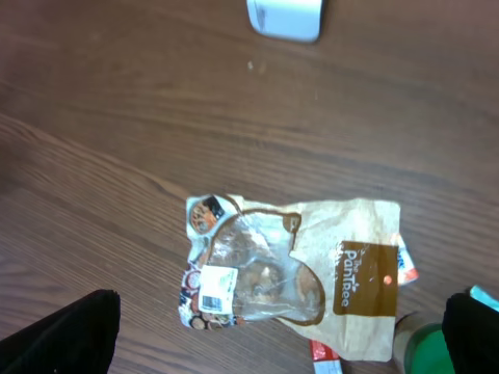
Estimate the straight-line distance from the gripper tips to the barcode at (211, 302). Tell me briefly.
approx 275mm
Is the snack bag at (292, 263) beyond where the jaws end up after a 100mm advance along their pointing direction? Yes or no?
yes
To get my fingers lined up with the snack bag at (292, 263), which way and how far do I move sideways? Tell me briefly.
About 7mm to the right, I think.
